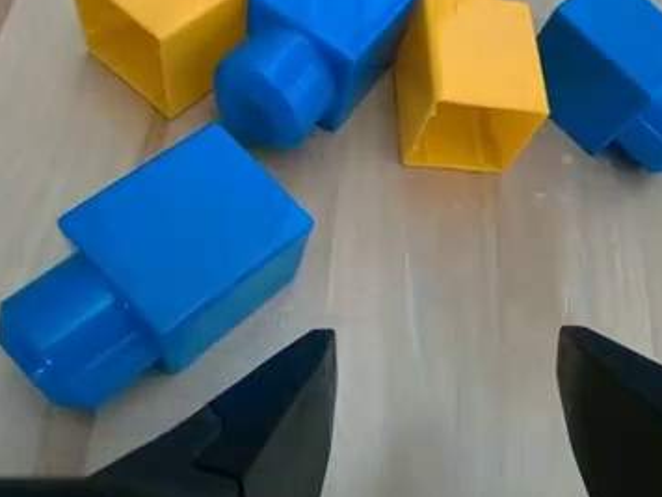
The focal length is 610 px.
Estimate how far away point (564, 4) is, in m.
0.169
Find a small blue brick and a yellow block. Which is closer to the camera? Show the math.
Small blue brick: at (186, 237), depth ~ 11.5 cm
Yellow block: at (471, 95), depth ~ 14.7 cm
Compare the depths: 11.5 < 14.7
Closer: small blue brick
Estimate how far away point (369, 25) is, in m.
0.149
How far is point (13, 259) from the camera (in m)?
0.135
